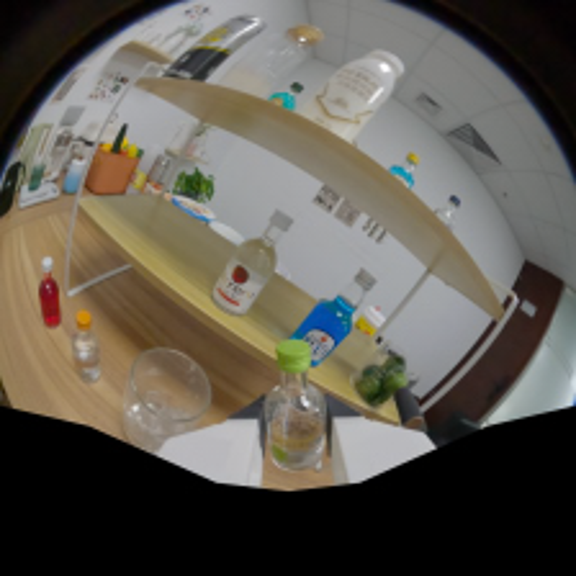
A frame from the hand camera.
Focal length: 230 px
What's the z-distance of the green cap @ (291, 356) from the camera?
About 0.093 meters.
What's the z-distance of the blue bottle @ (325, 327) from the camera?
About 0.186 meters.
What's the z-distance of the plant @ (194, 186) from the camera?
About 1.209 meters.
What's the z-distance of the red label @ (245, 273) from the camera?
About 0.179 meters.
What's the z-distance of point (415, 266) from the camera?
About 1.901 meters.
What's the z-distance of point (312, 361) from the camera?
About 0.199 meters.
